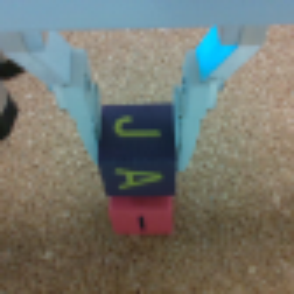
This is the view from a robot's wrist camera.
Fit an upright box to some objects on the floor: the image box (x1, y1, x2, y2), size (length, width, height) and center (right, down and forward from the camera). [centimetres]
- red block: [108, 196, 172, 234]; [3.3, 0.9, 3.5]; [-0.3, 4.0, 20.7] cm

